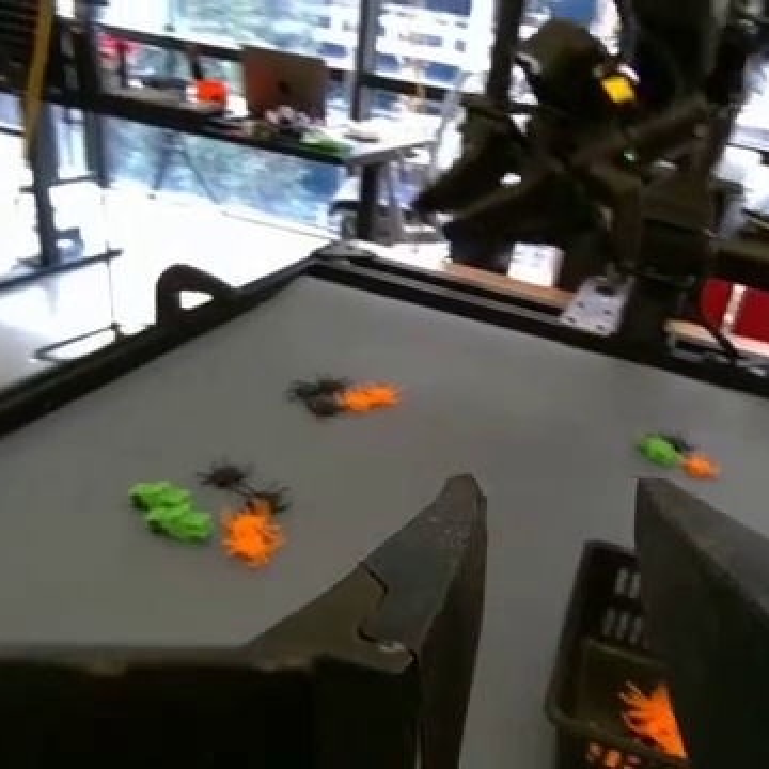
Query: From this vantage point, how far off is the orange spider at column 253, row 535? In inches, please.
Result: 14.9
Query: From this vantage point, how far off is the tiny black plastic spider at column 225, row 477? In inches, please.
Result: 16.7
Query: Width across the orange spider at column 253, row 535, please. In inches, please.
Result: 1.2
